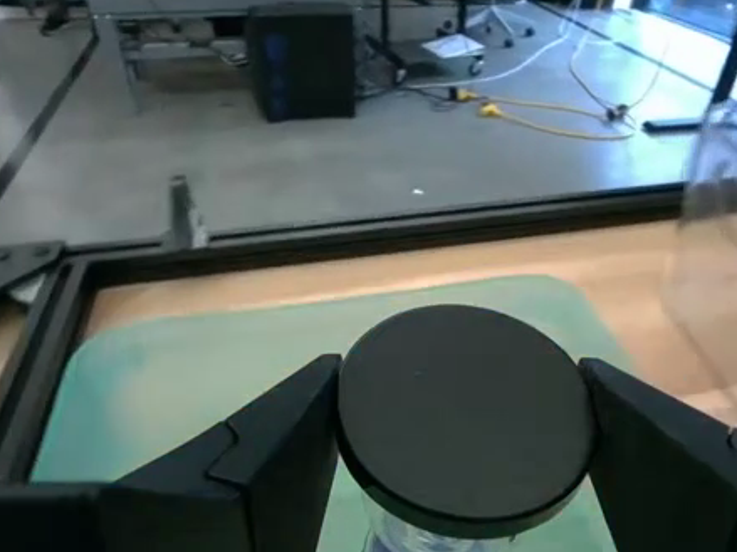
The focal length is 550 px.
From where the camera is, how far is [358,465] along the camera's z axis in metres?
0.09

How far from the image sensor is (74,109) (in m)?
2.83

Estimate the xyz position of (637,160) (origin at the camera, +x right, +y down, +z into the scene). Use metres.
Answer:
(1.202, -0.519, 2.352)

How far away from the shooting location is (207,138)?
8.385 feet

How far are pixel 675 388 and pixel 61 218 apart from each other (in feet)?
7.09

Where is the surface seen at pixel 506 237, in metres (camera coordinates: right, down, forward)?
(0.093, -0.026, 0.363)

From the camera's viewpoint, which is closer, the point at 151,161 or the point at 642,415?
the point at 642,415

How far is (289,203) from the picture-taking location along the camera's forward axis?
2.08m

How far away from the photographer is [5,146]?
249.4cm

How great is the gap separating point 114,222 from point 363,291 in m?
1.89

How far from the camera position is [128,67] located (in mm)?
2991

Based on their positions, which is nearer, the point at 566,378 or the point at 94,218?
the point at 566,378

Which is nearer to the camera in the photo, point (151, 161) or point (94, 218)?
point (94, 218)

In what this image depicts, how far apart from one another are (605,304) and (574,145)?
7.913ft

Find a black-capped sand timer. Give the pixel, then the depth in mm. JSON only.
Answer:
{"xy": [464, 418], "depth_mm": 91}

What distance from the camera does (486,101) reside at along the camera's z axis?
9.507 feet

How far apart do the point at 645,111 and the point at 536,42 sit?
1352 millimetres

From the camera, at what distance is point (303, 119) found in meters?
2.75
